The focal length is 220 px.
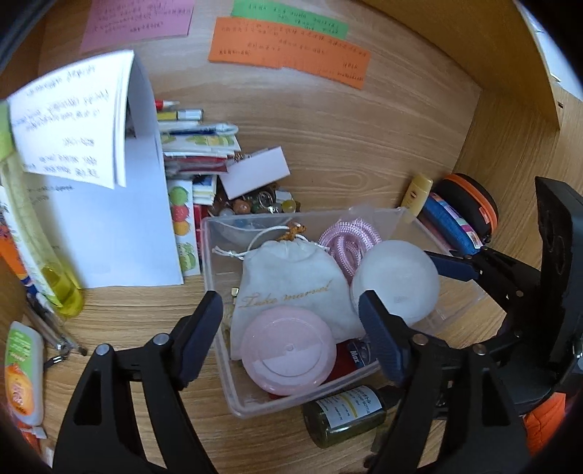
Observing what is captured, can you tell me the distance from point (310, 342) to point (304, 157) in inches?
9.97

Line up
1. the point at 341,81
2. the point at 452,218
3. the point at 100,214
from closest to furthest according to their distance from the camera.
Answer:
the point at 100,214 < the point at 341,81 < the point at 452,218

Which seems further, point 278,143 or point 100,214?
point 278,143

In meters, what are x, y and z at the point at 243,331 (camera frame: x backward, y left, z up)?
(-0.152, 0.036, -0.070)

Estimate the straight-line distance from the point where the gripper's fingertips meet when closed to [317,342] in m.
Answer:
0.039

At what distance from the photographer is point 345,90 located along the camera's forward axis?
0.258 m

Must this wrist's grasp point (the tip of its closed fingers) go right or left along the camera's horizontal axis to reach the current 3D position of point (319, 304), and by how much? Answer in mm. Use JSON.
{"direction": "right", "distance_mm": 21}

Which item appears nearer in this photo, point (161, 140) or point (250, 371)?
point (250, 371)

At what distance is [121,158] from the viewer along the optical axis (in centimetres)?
8.0

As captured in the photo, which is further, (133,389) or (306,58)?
(306,58)

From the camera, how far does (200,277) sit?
0.230 m

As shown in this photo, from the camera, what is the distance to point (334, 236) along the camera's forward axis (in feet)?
0.698

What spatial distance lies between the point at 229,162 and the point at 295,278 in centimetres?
13.9

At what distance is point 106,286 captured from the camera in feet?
0.599

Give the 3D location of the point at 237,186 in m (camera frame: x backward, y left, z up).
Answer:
(-0.226, 0.057, 0.052)

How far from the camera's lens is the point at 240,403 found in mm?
87

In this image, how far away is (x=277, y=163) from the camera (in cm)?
22.9

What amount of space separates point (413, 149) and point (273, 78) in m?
0.287

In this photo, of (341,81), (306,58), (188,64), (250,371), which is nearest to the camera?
(250,371)

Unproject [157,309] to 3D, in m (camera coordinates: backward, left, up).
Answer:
(-0.186, 0.133, -0.073)

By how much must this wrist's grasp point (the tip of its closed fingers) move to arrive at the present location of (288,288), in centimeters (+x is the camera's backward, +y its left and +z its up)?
(-3.6, 0.3, -0.5)

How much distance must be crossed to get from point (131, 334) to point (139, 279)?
0.202ft

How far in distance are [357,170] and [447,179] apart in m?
0.227

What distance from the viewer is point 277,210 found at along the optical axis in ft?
0.836

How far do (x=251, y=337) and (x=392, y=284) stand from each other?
0.100 meters

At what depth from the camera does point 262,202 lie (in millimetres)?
245

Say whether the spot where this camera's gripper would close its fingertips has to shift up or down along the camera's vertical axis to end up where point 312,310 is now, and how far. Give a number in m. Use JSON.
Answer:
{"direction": "down", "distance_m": 0.019}
